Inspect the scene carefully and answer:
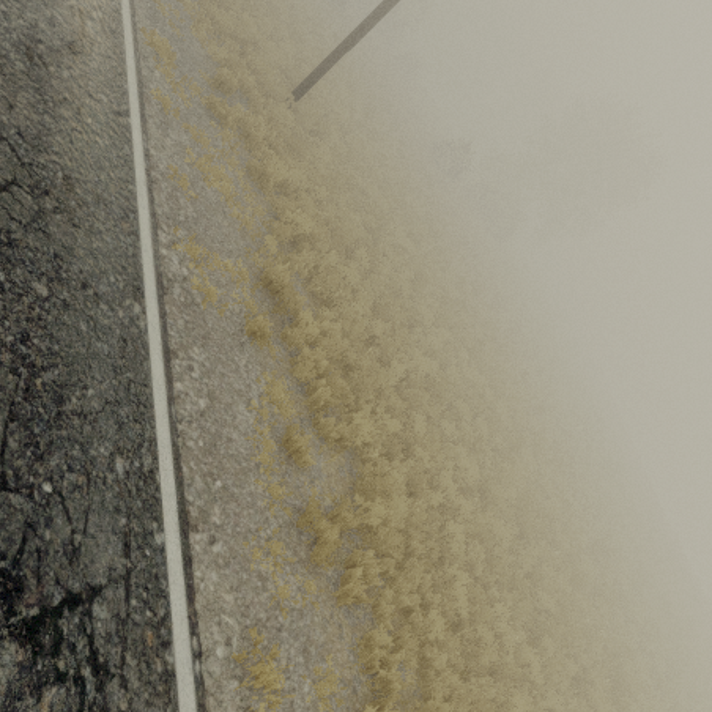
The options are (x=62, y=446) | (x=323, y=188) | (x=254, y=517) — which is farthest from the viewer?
(x=323, y=188)

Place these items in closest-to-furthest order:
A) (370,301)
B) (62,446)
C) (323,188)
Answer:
(62,446)
(370,301)
(323,188)

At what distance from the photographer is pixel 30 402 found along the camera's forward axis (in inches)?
175

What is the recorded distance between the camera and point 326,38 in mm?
26488

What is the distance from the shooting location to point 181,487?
5269 mm

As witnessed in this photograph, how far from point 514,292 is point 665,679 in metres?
27.4

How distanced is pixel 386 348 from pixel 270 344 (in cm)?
399

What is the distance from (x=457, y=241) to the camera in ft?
88.0

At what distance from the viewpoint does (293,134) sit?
596 inches

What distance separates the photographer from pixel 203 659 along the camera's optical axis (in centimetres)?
439

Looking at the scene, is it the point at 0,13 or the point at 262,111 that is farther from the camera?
the point at 262,111

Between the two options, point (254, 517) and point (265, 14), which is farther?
point (265, 14)

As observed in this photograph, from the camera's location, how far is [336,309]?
1060 centimetres

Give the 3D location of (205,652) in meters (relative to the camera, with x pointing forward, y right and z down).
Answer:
(4.45, -1.36, 2.72)

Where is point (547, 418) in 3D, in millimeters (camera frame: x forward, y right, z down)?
(20944, 8305, 2734)

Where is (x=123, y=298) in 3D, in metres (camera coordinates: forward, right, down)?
(6.05, -2.59, -0.60)

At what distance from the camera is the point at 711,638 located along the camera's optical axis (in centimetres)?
2688

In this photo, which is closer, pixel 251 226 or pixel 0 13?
pixel 0 13

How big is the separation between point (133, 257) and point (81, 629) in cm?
435

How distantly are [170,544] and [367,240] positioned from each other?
1131cm

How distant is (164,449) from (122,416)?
52 cm
